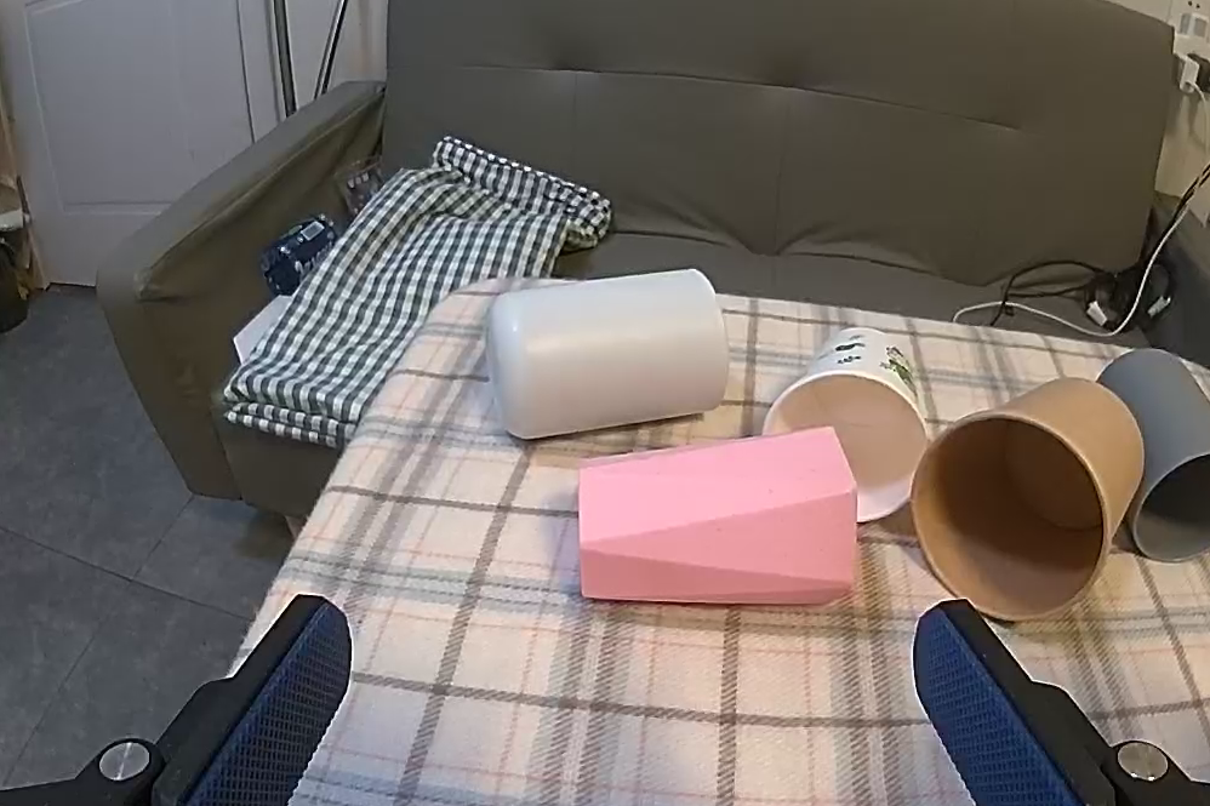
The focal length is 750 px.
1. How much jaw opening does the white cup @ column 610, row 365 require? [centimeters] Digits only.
6.7
